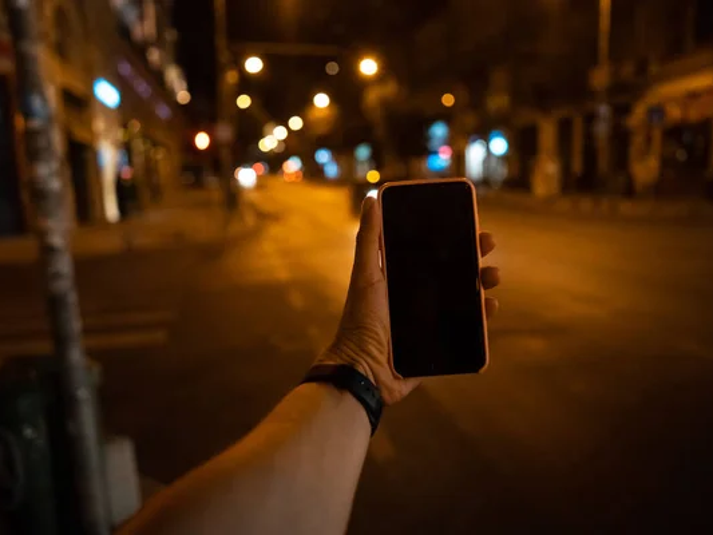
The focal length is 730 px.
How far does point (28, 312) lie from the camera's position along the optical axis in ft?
34.9

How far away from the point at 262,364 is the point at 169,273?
7377mm

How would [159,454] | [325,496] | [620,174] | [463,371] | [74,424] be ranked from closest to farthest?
[325,496] < [463,371] < [74,424] < [159,454] < [620,174]

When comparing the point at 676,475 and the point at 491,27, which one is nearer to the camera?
the point at 676,475

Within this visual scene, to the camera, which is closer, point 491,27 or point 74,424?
point 74,424

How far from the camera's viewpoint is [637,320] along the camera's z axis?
8195mm

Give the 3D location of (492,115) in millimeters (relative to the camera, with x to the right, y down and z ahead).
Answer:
(8498, -9455, 45354)

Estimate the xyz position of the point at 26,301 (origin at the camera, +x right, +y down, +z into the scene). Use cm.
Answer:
(-520, 54, 1155)

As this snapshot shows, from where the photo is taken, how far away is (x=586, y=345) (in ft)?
23.8

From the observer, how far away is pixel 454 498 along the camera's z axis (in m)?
4.14

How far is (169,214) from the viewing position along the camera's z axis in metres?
31.3

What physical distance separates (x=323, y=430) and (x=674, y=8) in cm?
3324

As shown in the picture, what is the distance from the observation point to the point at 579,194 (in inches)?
1415

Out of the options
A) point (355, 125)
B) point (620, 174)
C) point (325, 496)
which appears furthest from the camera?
point (355, 125)

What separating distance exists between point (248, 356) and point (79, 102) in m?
21.0

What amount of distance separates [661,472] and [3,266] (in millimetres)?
14784

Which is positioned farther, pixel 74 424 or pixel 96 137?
pixel 96 137

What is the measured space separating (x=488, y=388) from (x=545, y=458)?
1475 mm

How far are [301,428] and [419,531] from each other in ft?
8.33

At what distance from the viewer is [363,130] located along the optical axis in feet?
233

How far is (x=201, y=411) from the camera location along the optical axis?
5.87 meters

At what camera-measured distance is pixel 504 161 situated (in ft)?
158

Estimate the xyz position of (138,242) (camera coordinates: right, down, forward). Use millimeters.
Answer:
(-5738, -651, 19262)
